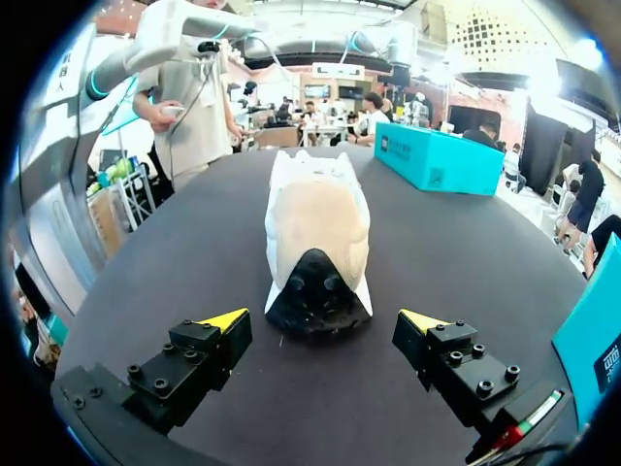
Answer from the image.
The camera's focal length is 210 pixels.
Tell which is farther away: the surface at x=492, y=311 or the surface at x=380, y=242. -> the surface at x=380, y=242
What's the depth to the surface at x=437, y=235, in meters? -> 0.279 m
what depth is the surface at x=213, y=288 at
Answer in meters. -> 0.193 m
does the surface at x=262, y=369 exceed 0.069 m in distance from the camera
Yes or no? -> yes
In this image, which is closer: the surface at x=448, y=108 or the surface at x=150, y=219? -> the surface at x=150, y=219
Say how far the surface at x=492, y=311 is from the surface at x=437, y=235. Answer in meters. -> 0.149 m
